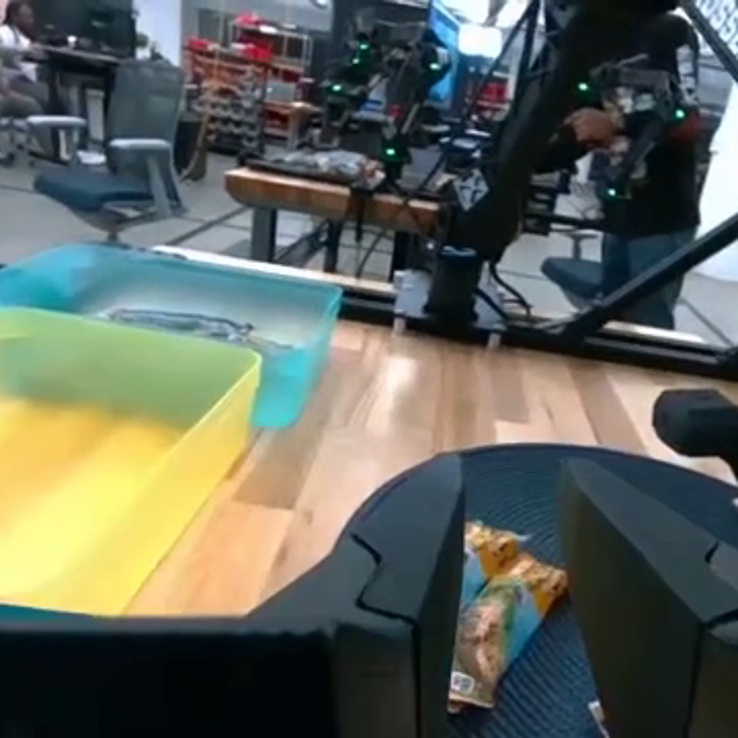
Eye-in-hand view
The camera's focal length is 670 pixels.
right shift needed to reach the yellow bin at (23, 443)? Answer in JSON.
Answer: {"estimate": false}
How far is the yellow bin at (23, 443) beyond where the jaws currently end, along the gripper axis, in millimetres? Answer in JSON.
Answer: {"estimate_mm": 295}
